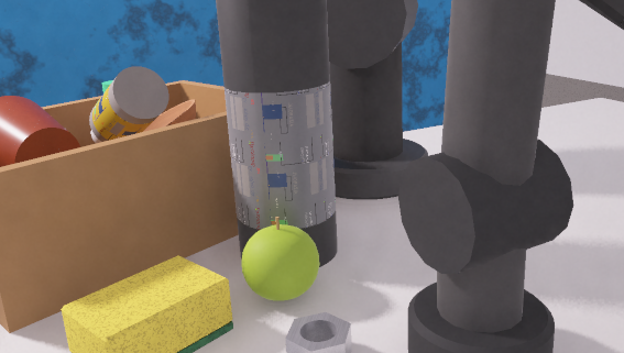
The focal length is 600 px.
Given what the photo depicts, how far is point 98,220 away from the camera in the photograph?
477 mm

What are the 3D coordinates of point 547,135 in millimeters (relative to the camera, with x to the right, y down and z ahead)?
(337, -58, 848)

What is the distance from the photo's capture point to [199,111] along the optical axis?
70.9 cm

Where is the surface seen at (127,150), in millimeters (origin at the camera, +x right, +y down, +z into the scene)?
(-148, -21, 482)

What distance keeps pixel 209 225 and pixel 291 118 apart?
0.504 feet

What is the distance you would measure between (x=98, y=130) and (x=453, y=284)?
38.2 cm

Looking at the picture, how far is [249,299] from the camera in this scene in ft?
1.545

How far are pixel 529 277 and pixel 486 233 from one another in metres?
0.192

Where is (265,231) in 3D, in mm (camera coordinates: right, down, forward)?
(-35, 42, 458)

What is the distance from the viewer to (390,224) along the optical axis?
589 millimetres

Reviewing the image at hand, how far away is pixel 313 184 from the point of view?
1.601 ft

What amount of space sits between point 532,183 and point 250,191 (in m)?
0.237

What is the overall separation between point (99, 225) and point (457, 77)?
1.016ft

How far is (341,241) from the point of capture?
56.0cm

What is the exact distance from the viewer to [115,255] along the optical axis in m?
0.494

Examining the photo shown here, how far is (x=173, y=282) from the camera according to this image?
419 mm

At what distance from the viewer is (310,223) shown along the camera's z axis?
0.497 meters
